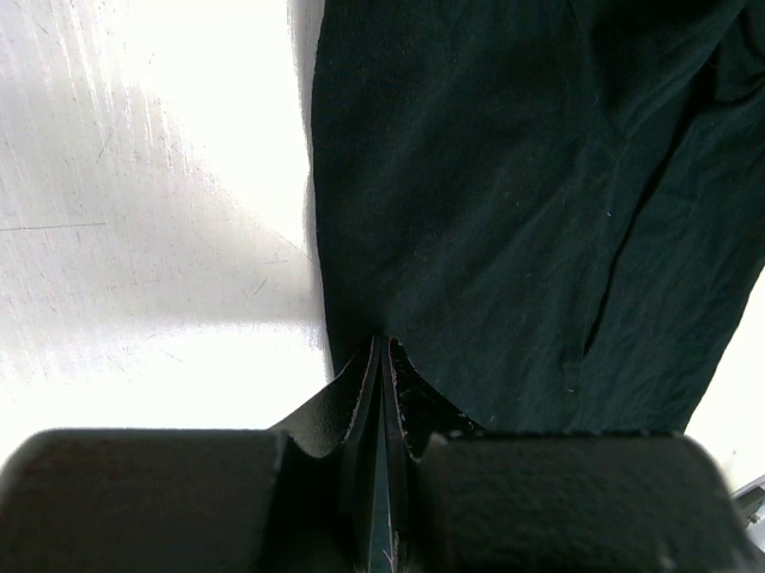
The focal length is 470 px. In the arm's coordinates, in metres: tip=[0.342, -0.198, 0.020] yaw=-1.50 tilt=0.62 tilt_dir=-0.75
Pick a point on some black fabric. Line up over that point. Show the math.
Black fabric: at (540, 170)
Spot straight below the gripper: (367, 352)
Offset right in the picture: about 0.057 m
Offset up in the picture: about 0.056 m
Picture right, in the arm's axes = (cos(yaw), sin(yaw)) = (cos(-1.50), sin(-1.50)) = (0.071, -0.997)
Picture up, in the arm's axes = (-sin(yaw), cos(yaw)) = (0.997, 0.071)
Move = offset right * picture right + offset up * picture up = 0.057 * (0.071, -0.997) + 0.056 * (0.997, 0.071) = (0.060, -0.053) m
Goal = tip + move = (0.342, -0.198) + (0.060, -0.053) = (0.402, -0.251) m
Length of the move = sqrt(0.060^2 + (-0.053)^2) = 0.080 m
Lined up to begin with (within 0.02 m)? 0.080 >= 0.02, so no
